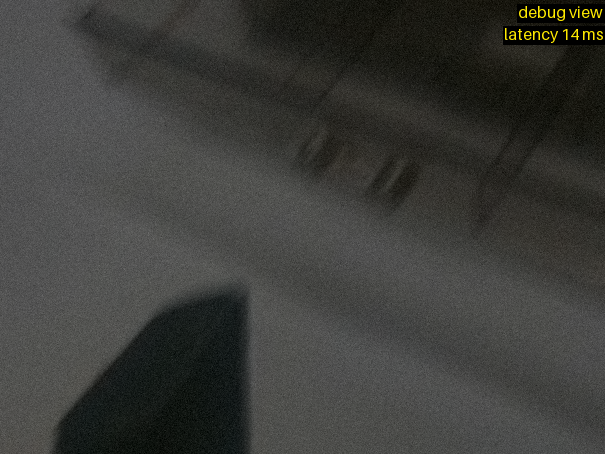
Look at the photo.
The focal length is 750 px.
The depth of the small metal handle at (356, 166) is 0.210 m.
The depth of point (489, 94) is 0.258 m.
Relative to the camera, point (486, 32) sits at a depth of 0.244 m.
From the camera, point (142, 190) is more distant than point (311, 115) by 0.076 m.
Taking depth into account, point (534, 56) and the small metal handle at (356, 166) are 0.076 m apart.
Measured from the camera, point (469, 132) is 0.272 m away.
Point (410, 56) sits 0.273 m from the camera.
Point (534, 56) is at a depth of 0.237 m.
